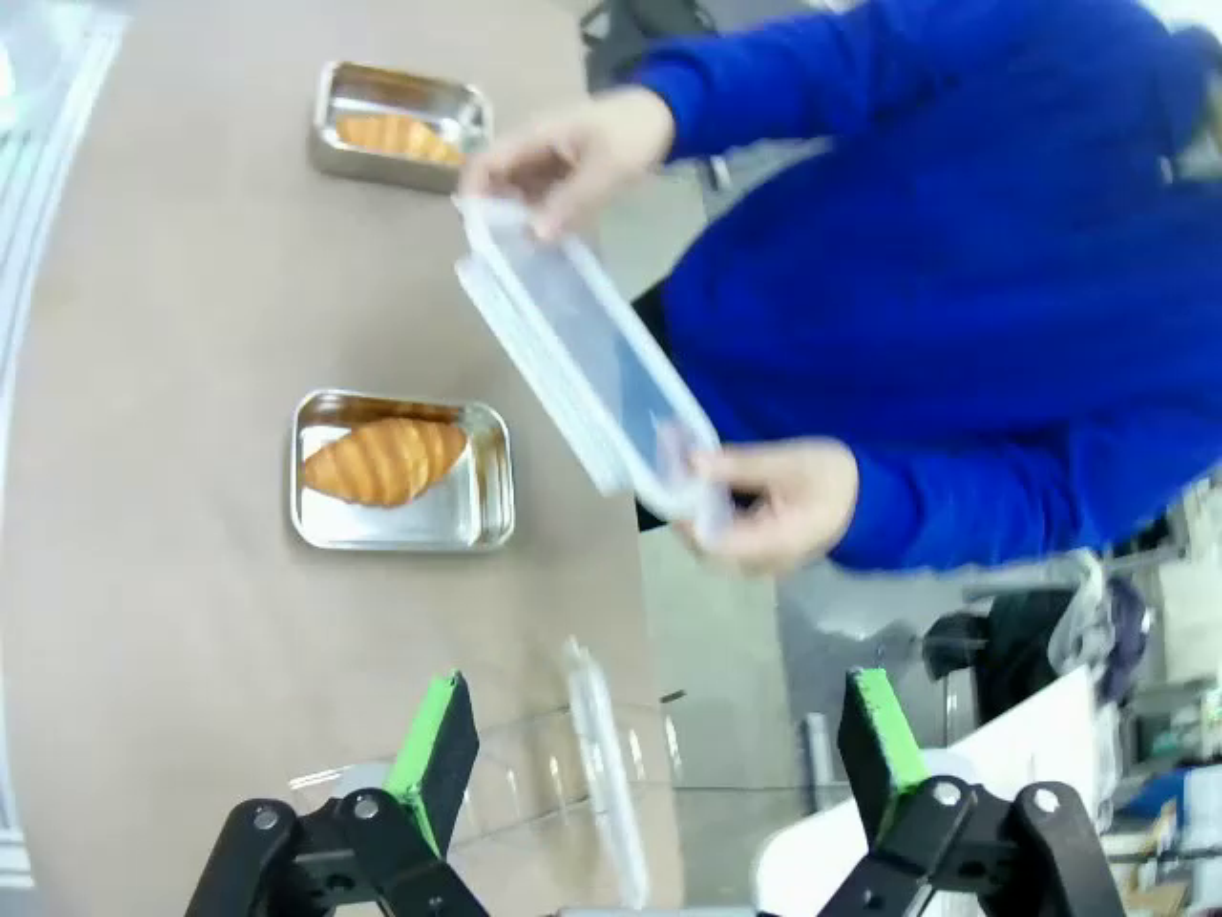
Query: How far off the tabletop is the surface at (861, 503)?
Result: 316 mm
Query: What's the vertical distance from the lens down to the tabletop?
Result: 571 mm
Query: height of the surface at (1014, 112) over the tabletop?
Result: 476 mm
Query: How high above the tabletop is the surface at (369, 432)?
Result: 37 mm
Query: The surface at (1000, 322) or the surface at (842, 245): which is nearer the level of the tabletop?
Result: the surface at (842, 245)
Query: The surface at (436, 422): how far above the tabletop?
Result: 27 mm
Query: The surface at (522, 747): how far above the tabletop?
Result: 0 mm
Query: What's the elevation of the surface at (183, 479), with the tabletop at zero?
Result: 0 mm
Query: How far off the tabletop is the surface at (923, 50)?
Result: 442 mm
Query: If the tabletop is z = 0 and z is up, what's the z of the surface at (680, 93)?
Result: 337 mm
